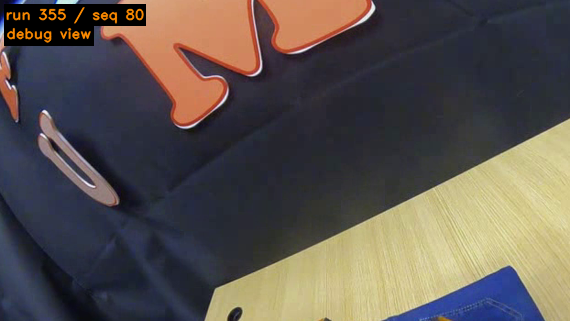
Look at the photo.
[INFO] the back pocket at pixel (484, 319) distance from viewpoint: 22.4 cm
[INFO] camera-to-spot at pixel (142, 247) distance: 66.5 cm
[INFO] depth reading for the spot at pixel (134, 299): 63.0 cm
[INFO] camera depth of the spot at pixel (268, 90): 42.3 cm
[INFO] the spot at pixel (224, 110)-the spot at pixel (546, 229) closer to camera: The spot at pixel (546, 229)
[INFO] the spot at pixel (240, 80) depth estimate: 41.6 cm
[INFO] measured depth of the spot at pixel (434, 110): 42.4 cm
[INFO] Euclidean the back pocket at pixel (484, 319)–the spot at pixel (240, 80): 48.0 cm
